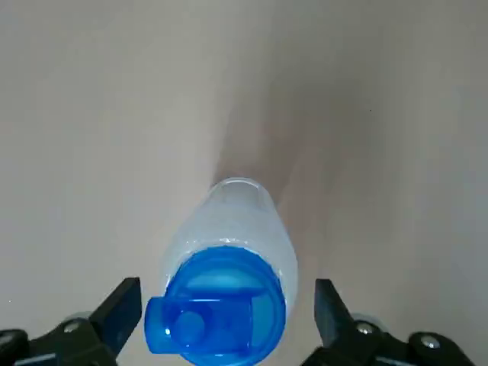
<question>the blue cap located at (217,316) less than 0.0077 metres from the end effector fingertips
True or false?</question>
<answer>False.</answer>
